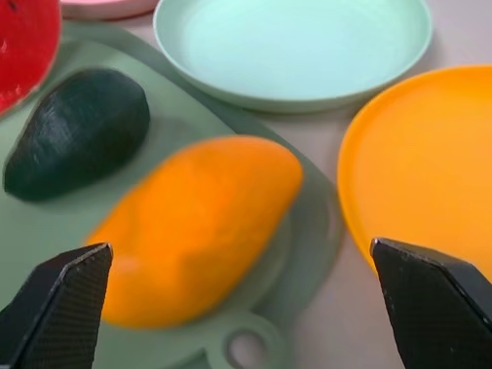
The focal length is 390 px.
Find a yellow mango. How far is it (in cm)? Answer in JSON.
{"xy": [188, 231], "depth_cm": 14.4}
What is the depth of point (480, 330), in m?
0.06
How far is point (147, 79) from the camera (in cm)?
27.3
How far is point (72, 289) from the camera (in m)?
0.07
